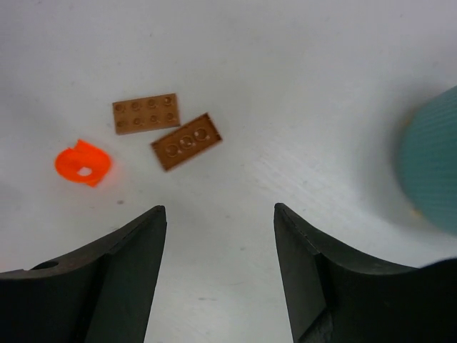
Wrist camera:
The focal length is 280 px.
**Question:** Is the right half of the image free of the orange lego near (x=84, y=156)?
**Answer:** yes

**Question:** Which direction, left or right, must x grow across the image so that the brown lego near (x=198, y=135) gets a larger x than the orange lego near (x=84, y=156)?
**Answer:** right

